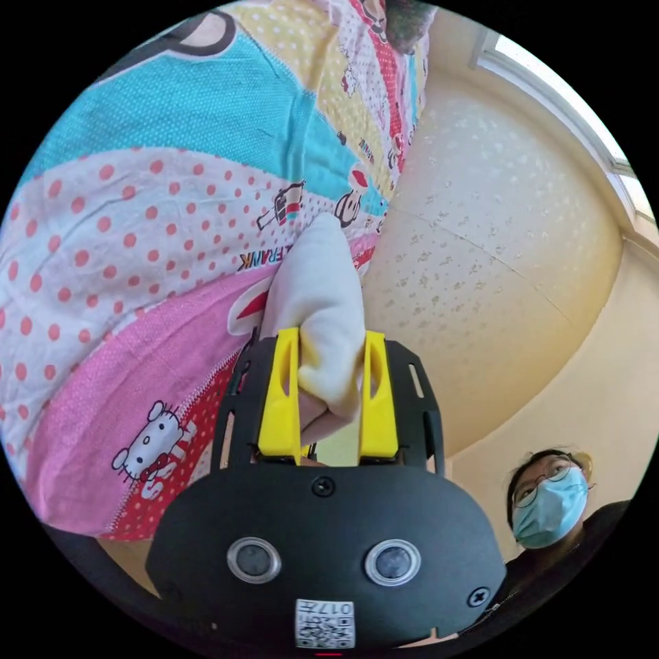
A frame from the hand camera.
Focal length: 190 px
Q1. depth of the point at (x=418, y=328)
Measure in cm.
A1. 168 cm.

Q2. How far is it from the point at (x=443, y=201) over to the point at (x=220, y=306)? Measure in cm.
A2. 159 cm.

Q3. Depth to the point at (x=255, y=200), please. Measure in cm.
A3. 17 cm.

Q4. Which is more close to camera, the point at (x=461, y=290) or the point at (x=443, y=201)?
A4. The point at (x=443, y=201).

Q5. Give the 3D distance separating the point at (x=255, y=200) and the point at (x=461, y=290). Measure in cm.
A5. 169 cm.

Q6. the camera and the point at (x=235, y=283) more than 42 cm apart?
A6. No.

Q7. Can you estimate how far the point at (x=191, y=237) is from the point at (x=235, y=283)? Measure in cm.
A7. 10 cm.

